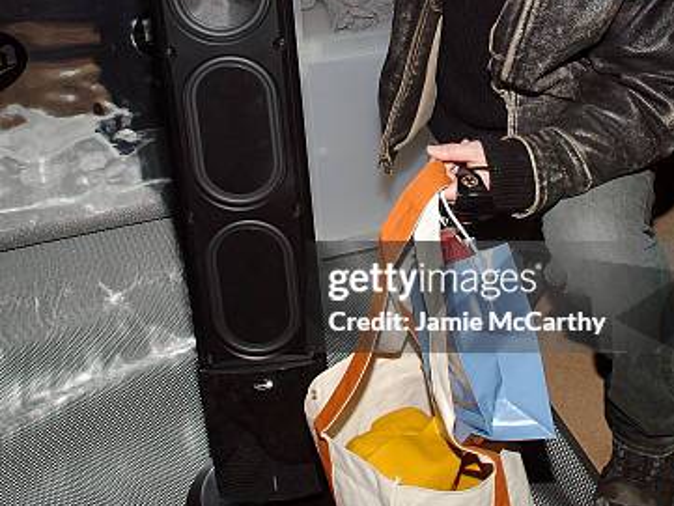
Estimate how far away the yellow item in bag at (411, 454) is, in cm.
126.9
